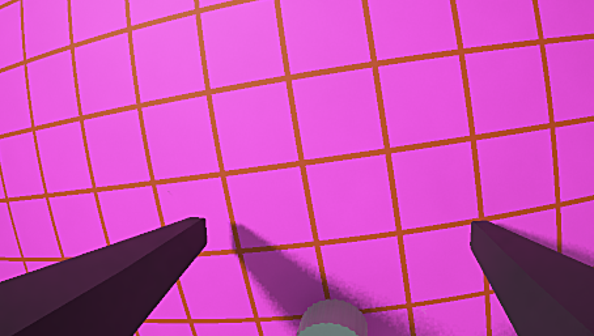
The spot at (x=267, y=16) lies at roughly seventeen centimetres from the camera.
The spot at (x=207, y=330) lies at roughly twenty centimetres from the camera.
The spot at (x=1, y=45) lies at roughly nineteen centimetres from the camera.
